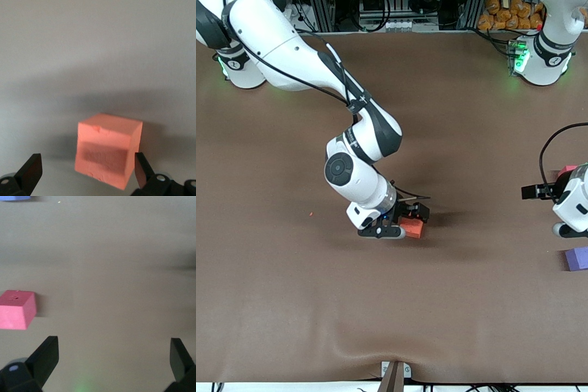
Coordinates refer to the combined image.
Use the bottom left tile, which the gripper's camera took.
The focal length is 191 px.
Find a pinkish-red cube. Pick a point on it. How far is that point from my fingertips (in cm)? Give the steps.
Where the fingertips would meet: at (114, 348), depth ≈ 16.4 cm
Pinkish-red cube: at (13, 309), depth ≈ 37.8 cm
Ahead = object depth - fingertip depth = 37.8 - 16.4 = 21.4 cm
Right of the fingertips ≈ -21.7 cm
Down from the fingertips ≈ 0.5 cm
Straight-line distance = sqrt(ahead^2 + right^2 + down^2) = sqrt(21.4^2 + (-21.7)^2 + 0.5^2) = 30.5 cm
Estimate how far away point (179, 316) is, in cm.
47.8
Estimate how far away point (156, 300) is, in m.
0.455
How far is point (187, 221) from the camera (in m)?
0.381
